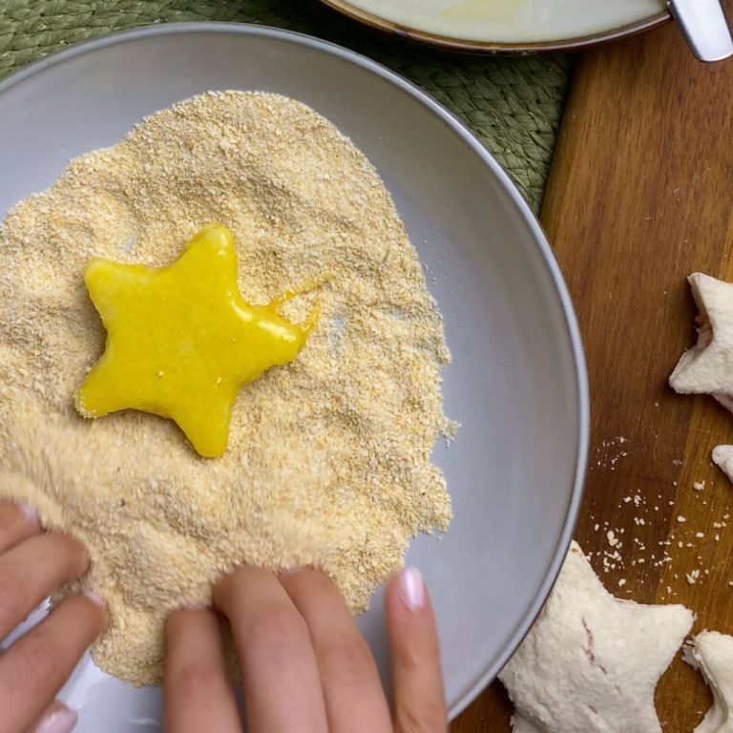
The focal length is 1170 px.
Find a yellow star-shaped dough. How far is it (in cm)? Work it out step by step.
Location: (183, 339)
Opposite edges: (78, 390), (315, 312)
Size in the image = √((315 − 78)² + (390 − 312)²) = 250 px
True size ≈ 7.3 cm
Depth = focal length × true size / size in the image = 1170 × 7.3 / 250 = 34.2 cm
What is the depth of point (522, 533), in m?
0.367
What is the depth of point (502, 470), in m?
0.368
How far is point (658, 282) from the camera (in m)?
0.382
